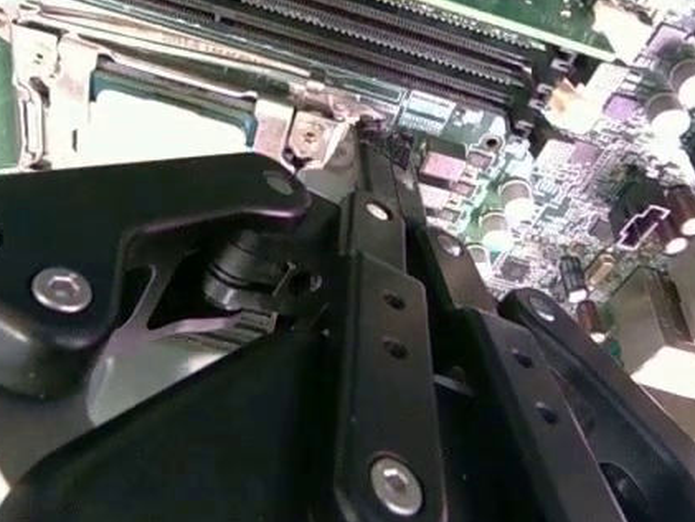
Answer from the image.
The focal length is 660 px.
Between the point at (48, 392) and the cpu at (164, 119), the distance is 10.2 cm.
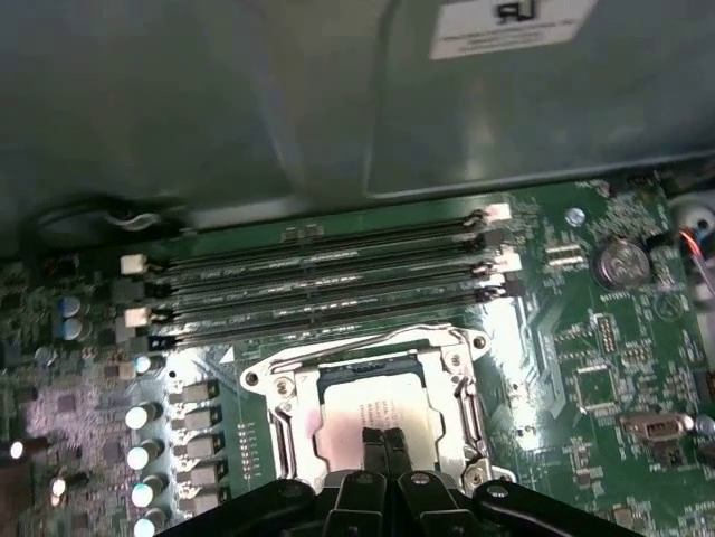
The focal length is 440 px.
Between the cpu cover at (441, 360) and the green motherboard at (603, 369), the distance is 7.0 cm.
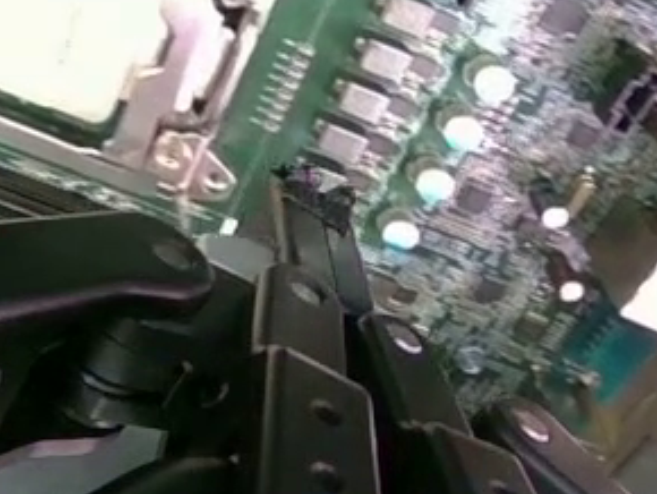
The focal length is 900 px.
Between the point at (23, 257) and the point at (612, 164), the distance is 15.8 cm.
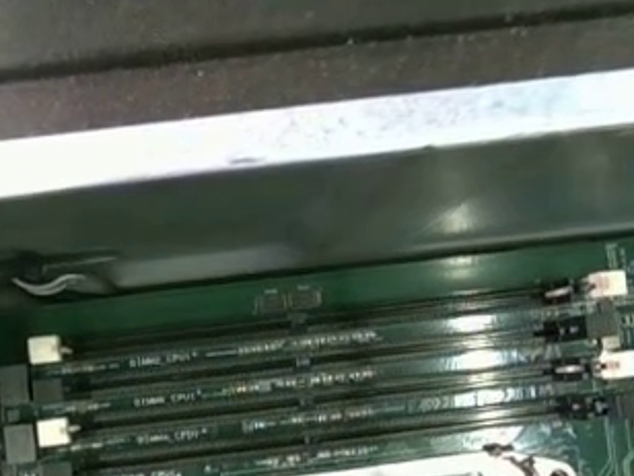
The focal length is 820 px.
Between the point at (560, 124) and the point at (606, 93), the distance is 0.5 cm.
